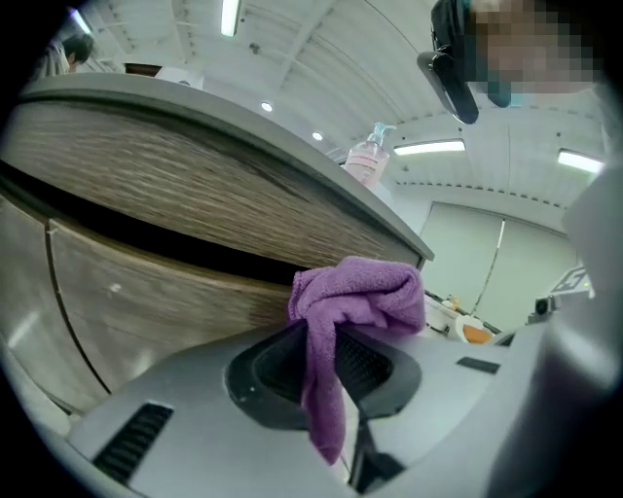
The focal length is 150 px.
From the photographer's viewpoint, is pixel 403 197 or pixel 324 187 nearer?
pixel 324 187

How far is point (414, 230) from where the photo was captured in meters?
3.23

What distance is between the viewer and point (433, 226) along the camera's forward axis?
116.26 inches

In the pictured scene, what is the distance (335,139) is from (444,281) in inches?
152.06

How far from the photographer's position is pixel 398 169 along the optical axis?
3.09 meters

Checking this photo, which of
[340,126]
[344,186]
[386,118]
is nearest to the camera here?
[344,186]

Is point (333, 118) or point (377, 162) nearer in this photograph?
point (377, 162)

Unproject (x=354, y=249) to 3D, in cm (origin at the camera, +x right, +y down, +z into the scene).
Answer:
(3.6, 0.2, 12.5)

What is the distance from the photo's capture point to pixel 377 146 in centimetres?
20.1

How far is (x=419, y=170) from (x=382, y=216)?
3907 millimetres

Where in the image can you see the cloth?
(355,302)

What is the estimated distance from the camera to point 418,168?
2.66 meters

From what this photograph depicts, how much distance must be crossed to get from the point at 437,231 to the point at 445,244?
38.0 cm

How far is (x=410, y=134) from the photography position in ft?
6.01

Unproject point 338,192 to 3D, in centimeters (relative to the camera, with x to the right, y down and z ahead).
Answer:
(1.5, -3.5, 9.0)

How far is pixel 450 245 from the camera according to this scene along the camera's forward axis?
2584 mm

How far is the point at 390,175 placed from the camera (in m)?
3.55

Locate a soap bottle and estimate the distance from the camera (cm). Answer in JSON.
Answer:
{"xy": [368, 160], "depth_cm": 20.3}

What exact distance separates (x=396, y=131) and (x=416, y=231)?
7.597ft
